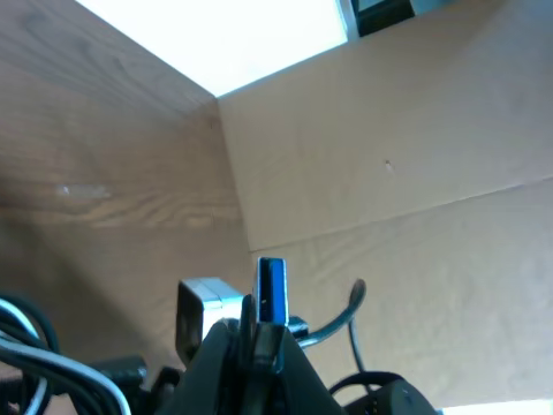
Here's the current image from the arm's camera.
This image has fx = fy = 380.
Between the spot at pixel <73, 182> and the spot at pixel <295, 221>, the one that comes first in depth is the spot at pixel <73, 182>.
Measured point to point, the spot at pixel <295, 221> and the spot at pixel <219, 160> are 0.234 m apart.
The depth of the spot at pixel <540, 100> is 0.759 m.
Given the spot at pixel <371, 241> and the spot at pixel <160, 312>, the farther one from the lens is the spot at pixel <371, 241>.
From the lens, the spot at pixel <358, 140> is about 0.868 m away.
